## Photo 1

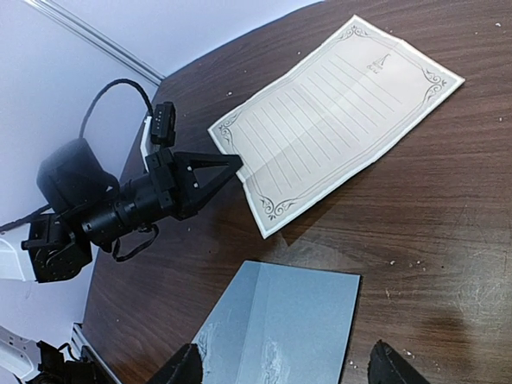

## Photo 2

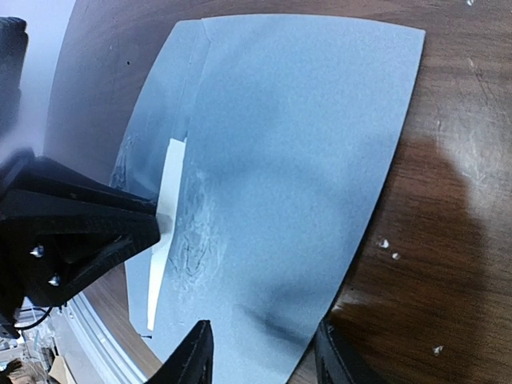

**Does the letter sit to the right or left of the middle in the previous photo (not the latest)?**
right

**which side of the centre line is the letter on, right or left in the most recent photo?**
left

